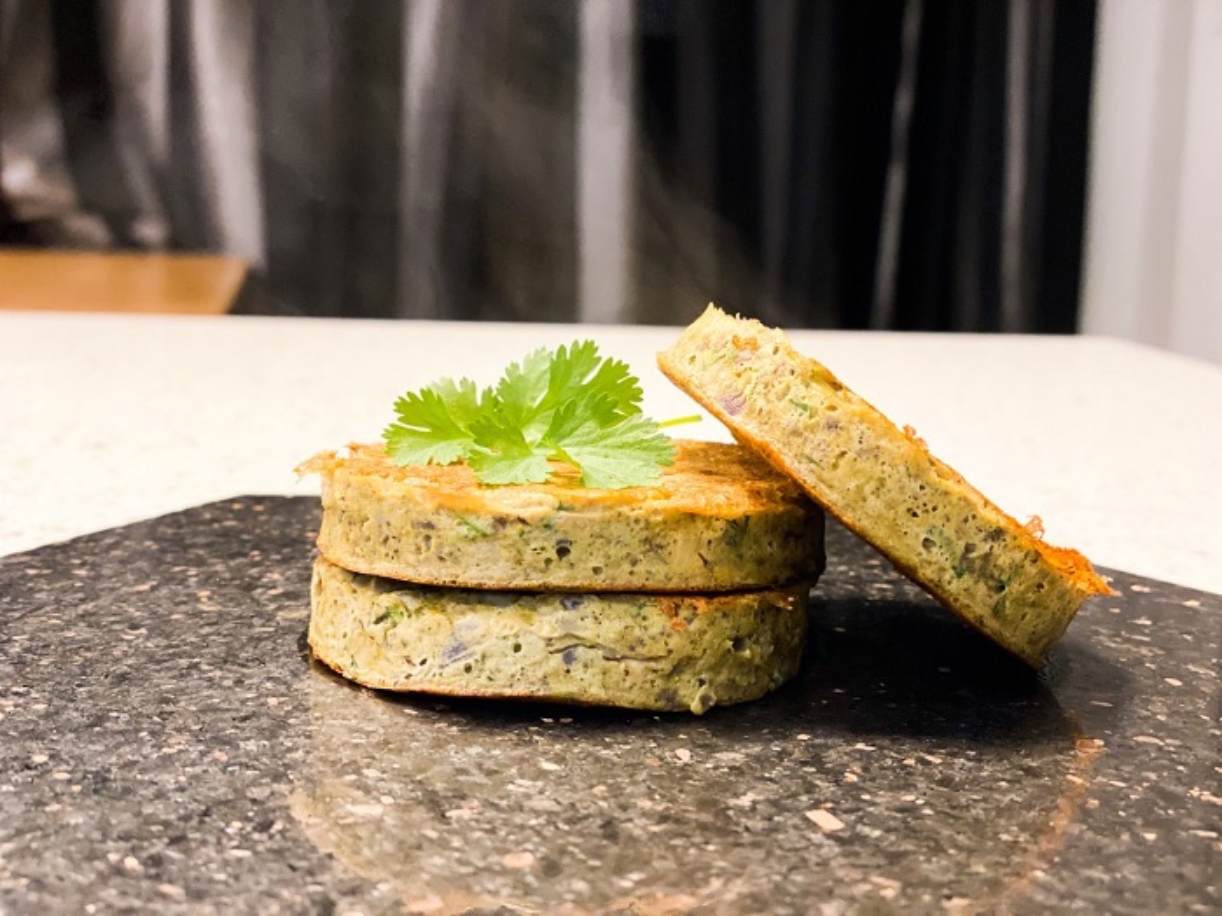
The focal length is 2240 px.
[request] Quick check: how far is the spot at 350,712 from the stacked fritter @ 567,581? [centimetres]
[reply] Approx. 3.7 cm
[request] How long would a straight line from the cooked patty @ 572,525 to the spot at 607,731 be? [centimetres]
[reply] Approx. 3.0 cm
[request] From the viewpoint of this shot, is the cooked patty @ 572,525 under 63 cm away? Write 1 for yes and 0 for no.
[reply] 1
[request] how far is the herb garnish @ 537,422 from the spot at 805,446 in real life
[centimetres]
[reply] Approx. 4.6 cm
[request] Is the stacked fritter @ 567,581 at less than 68 cm from the camera? Write 1 for yes and 0 for no.
[reply] 1
[request] the depth at the spot at 350,712? [centimetres]
[reply] Approx. 32.2 cm
